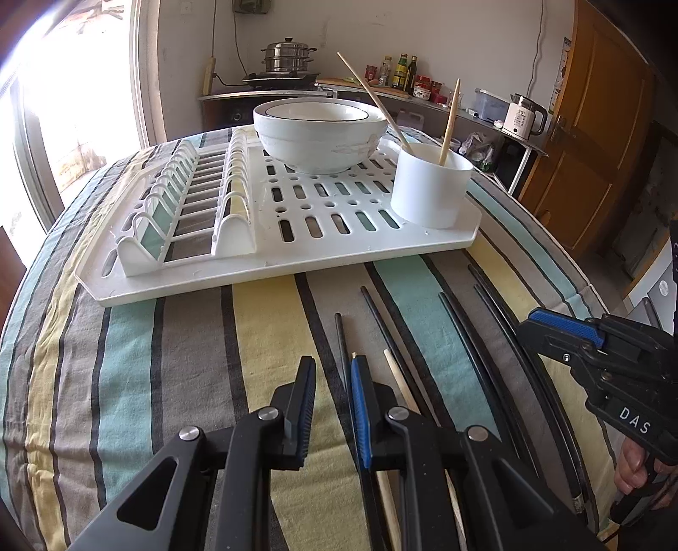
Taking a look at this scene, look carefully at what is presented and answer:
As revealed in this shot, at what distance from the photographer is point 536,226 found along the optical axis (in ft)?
0.962

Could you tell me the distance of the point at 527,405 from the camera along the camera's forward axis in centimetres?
13.1

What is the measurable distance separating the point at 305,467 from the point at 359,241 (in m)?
0.157

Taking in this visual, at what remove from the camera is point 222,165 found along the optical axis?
10.94 inches

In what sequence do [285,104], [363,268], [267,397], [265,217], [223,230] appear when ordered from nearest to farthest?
1. [267,397]
2. [223,230]
3. [363,268]
4. [265,217]
5. [285,104]

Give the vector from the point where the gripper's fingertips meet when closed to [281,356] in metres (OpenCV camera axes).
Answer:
(-0.030, -0.001, 0.011)

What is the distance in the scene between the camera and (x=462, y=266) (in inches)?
8.18

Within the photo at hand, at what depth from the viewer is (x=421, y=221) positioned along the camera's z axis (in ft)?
0.701

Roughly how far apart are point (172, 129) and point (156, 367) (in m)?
1.369

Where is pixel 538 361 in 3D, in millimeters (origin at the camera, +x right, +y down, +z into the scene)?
(158, 50, 153)

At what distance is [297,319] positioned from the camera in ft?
0.520

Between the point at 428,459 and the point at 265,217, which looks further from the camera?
the point at 265,217

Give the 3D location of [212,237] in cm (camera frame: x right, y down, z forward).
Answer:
(-9.8, -4.7, 18.8)

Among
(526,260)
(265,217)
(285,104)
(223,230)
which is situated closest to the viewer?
(223,230)

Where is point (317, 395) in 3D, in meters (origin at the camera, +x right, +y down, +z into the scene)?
(-0.010, 0.052, 0.130)

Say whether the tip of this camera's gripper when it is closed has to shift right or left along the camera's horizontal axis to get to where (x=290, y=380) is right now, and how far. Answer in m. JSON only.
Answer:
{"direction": "left", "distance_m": 0.024}

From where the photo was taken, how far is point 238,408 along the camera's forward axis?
119 mm

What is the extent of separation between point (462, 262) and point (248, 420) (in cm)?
21.0

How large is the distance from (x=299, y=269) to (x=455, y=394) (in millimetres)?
125

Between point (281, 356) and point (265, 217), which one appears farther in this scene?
point (265, 217)

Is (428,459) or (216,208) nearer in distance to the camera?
(428,459)

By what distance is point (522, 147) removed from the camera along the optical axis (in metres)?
0.949

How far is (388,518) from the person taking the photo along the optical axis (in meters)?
0.089

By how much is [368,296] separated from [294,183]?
0.529 ft

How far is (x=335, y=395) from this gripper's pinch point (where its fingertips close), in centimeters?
1.7

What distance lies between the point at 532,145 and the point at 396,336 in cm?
139.3

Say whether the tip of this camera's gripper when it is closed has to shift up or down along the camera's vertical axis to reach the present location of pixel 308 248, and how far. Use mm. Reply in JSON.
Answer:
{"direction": "up", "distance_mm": 70}
